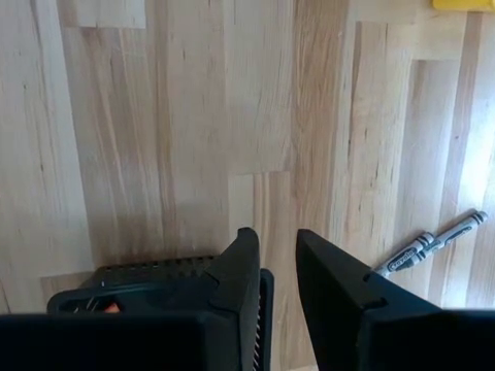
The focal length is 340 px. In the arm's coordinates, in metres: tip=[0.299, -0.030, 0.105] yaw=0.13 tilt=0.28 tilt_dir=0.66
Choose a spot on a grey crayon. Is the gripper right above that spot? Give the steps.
Grey crayon: pixel (401, 261)
Spot straight below the gripper: (224, 175)
Offset right in the picture ≈ 0.144 m
Offset up in the picture ≈ -0.076 m
Picture right, in the arm's axes = (cos(yaw), sin(yaw)) = (cos(0.13), sin(0.13)) = (0.992, 0.130)
Picture up, in the arm's axes = (-sin(yaw), cos(yaw)) = (-0.130, 0.992)
Move = offset right · picture right + offset up · picture up = 0.144 · (0.992, 0.130) + (-0.076) · (-0.130, 0.992) = (0.153, -0.057) m
Target = tip + move = (0.299, -0.030) + (0.153, -0.057) = (0.452, -0.087) m
Distance to move = √(0.153² + (-0.057)²) = 0.163 m
Lined up (within 0.02 m)? 0.163 ≥ 0.02, so no
